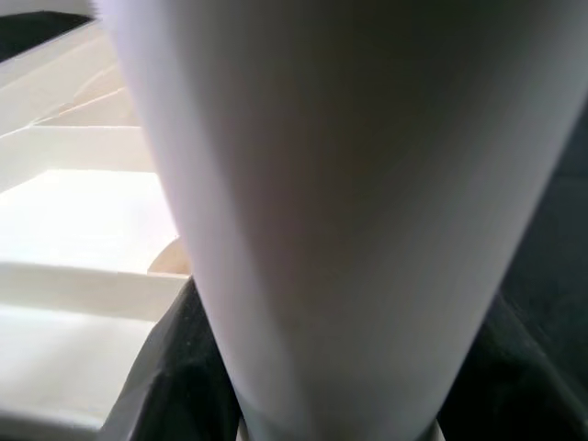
Input: How far away from the viewer does the surface at (316, 75) sit? (Unit: inches) Use a full sentence.
Output: The surface at (316, 75) has a depth from the camera of 1.6 in.
Input: Depth comparison between the surface at (409, 83) and the surface at (180, 340): which is farther? Use a full sentence.
Output: Checking the surface at (409, 83) against the surface at (180, 340), the farther from the camera turns out to be the surface at (180, 340).
Input: please estimate depth for the surface at (455, 142)
(Unit: inches) Use a full sentence.
Output: In this image, the depth of the surface at (455, 142) is roughly 1.7 in.
Input: Give the depth of the surface at (330, 228) relative to the camera. (Unit: inches) Use a full sentence.
Output: The estimated depth of the surface at (330, 228) from the camera is 1.9 in.
Input: From the camera, how far is the surface at (520, 322)? (Unit: inches) Use a full sentence.
Output: The surface at (520, 322) has a depth from the camera of 2.4 in.
Input: Compute the depth of the surface at (177, 164) in camera coordinates. (Unit: inches) Tell me briefly.
Output: The scene depth at the surface at (177, 164) is 2.0 in.
